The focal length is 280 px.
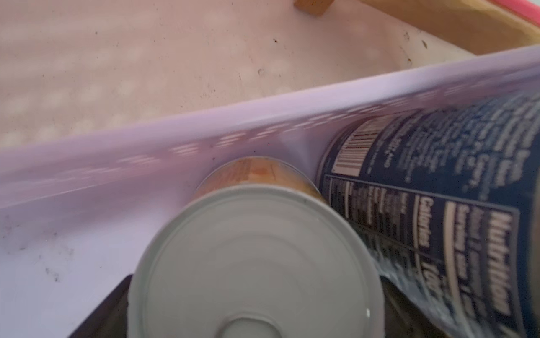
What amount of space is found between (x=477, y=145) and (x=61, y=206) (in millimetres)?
163

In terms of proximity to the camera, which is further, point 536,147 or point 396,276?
point 396,276

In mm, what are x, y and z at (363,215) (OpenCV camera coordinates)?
(36, 16, 112)

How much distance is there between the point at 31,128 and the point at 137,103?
0.047 meters

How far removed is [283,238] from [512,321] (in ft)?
0.174

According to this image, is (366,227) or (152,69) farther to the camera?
(152,69)

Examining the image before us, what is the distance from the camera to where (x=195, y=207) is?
0.082 meters

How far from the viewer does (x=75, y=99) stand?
126 mm

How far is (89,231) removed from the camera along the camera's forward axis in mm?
133

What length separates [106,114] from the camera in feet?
0.426

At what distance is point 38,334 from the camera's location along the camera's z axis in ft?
0.428

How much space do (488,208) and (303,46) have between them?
116 millimetres

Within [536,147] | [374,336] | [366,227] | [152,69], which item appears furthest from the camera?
[152,69]

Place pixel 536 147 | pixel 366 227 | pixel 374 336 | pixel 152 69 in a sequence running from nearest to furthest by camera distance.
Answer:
1. pixel 536 147
2. pixel 374 336
3. pixel 366 227
4. pixel 152 69

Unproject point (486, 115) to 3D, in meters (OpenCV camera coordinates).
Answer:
(0.062, -0.015, 0.083)

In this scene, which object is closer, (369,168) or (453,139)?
(453,139)

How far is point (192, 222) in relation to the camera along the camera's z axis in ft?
0.271

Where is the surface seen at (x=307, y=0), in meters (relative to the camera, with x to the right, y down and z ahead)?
(0.020, -0.086, 0.145)

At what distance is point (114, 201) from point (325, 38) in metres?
0.139

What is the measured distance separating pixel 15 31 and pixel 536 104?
196mm

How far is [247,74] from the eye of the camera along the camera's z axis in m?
0.146

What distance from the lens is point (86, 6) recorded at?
125 millimetres

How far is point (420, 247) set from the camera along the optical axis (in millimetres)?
88
